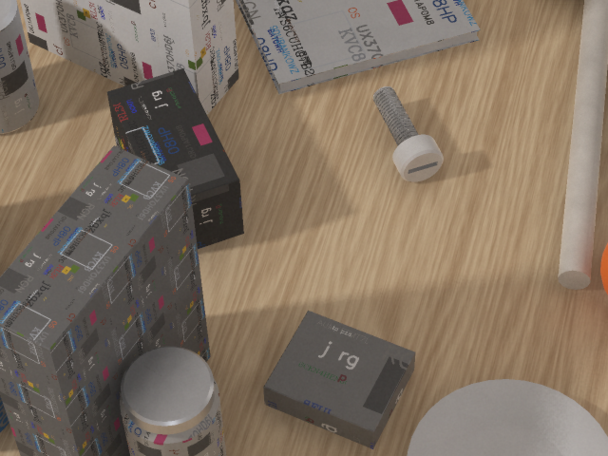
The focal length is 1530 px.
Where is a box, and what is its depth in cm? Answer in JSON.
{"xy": [339, 379], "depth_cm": 111.5}
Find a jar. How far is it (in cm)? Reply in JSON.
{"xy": [171, 405], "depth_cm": 98.9}
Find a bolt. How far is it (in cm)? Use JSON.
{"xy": [411, 146], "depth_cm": 123.5}
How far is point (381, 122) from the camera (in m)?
1.301
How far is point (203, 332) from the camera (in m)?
1.125
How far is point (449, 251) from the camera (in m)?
1.217
